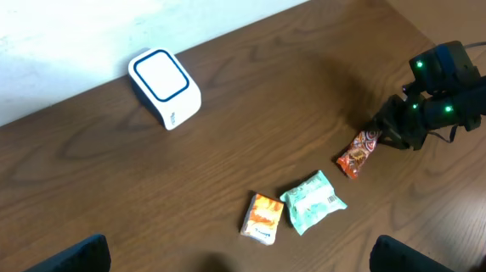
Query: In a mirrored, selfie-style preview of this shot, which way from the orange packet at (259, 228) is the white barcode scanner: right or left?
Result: right
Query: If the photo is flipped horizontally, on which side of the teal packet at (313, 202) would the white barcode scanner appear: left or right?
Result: right
